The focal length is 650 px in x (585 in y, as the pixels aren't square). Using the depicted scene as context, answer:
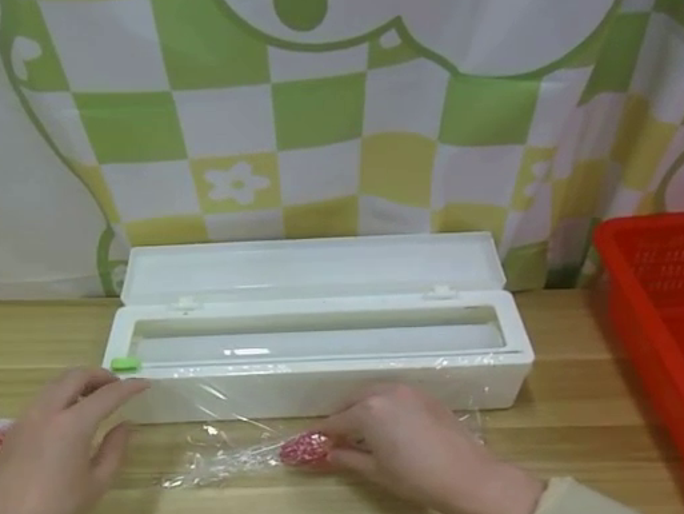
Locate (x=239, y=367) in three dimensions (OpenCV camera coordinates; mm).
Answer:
(-81, 95, 502)

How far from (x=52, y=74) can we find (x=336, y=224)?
283 millimetres

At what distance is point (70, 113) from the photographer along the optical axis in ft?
1.67

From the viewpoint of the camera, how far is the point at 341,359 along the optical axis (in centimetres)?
51.6

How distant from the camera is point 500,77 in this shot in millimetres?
521

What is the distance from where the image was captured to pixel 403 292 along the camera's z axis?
1.868ft

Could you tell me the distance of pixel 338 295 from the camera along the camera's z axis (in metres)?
0.56

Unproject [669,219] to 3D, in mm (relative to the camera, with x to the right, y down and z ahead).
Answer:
(293, -35, 607)

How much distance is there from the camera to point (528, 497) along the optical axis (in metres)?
0.38

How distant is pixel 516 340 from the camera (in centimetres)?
52.8

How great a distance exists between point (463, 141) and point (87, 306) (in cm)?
41.8

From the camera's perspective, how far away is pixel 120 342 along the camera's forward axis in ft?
1.72

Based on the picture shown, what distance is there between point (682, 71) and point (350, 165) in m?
0.27

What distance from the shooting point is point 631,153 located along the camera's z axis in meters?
0.59

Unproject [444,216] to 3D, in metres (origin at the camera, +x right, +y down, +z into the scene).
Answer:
(0.092, -0.039, 0.607)

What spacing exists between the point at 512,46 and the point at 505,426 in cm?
33.1
